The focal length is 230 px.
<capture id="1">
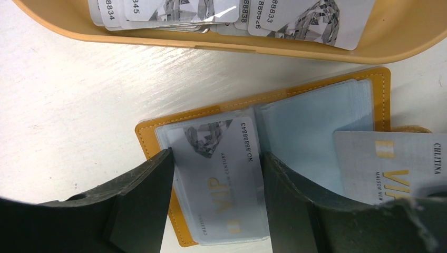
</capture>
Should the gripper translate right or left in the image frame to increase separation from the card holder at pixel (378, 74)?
left
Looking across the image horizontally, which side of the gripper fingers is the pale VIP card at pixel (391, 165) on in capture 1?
right
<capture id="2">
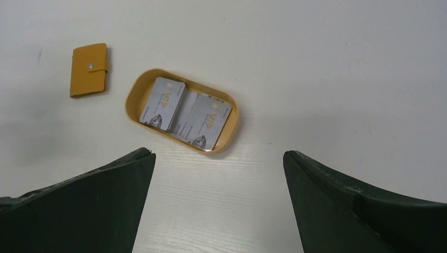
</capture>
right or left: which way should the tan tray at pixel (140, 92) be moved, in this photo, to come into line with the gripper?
right
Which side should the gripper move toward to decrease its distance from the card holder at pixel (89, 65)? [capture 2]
left
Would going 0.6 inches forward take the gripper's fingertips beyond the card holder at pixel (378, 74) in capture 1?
No
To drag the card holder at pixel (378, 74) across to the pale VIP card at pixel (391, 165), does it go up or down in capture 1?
down
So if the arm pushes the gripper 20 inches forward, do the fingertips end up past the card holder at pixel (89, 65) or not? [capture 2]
Yes
